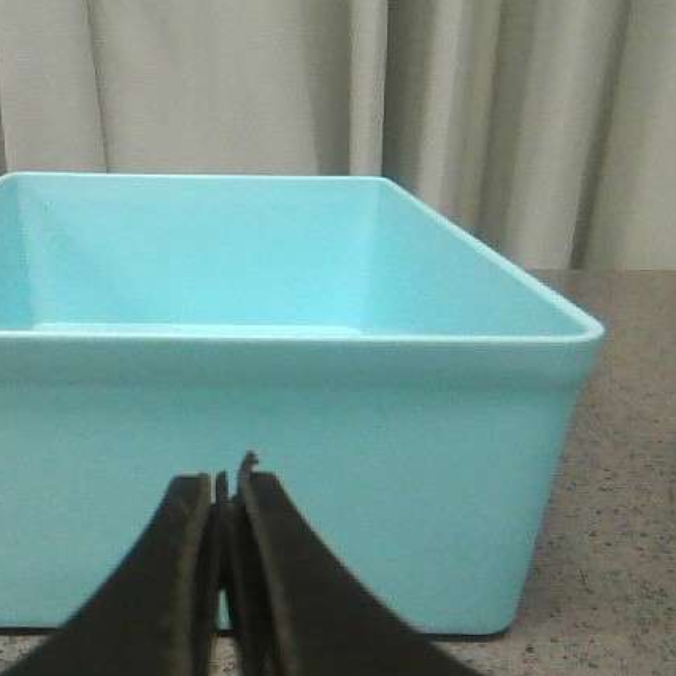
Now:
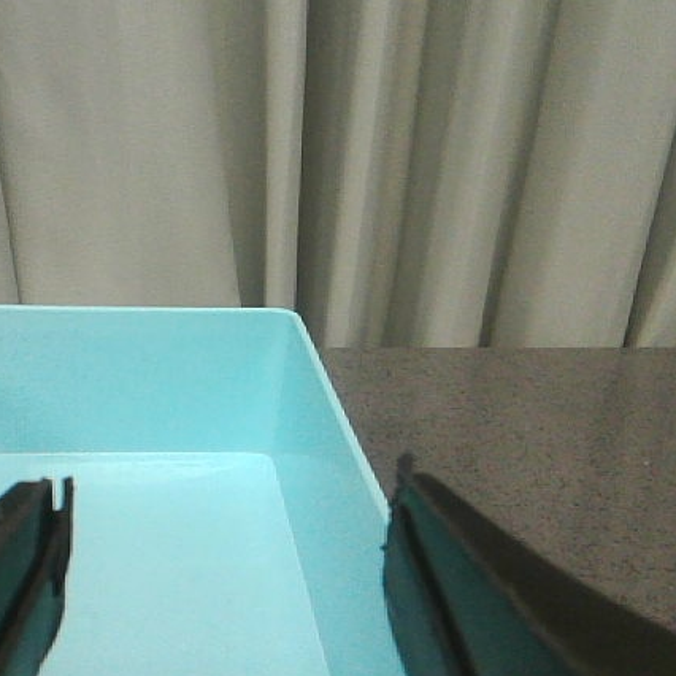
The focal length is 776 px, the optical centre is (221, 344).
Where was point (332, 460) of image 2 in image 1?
[428, 265]
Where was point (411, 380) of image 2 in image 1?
hidden
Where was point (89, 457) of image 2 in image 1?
[181, 328]
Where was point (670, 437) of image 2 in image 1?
out of view
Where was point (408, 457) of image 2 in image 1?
hidden
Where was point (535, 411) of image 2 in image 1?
[632, 310]
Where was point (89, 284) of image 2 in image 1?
hidden
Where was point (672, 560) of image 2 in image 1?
out of view
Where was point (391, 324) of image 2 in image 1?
hidden
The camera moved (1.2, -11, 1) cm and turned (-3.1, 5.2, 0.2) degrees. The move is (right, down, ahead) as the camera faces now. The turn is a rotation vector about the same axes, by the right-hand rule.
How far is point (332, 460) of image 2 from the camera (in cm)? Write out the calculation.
Same point in image 1: (428, 265)
Lens distortion: small
Corrected for the turn = (428, 265) rotated by (3.1, -5.2, -0.2) degrees = (355, 224)
Shift in y = 224 - 460 = -236 px
Pixels from centre = 224 - 344 = -120 px
Depth = (focal length * move down - pixels from centre * move ahead) / shift = (776 * (-11) - (-120) * 1) / (-236) = (-8536 - (-120)) / (-236) = -8416 / (-236) = 35.7 cm
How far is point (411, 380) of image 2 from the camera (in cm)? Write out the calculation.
Same point in image 1: hidden, so can't triangulate
Depth by eye ~ 64.2 cm
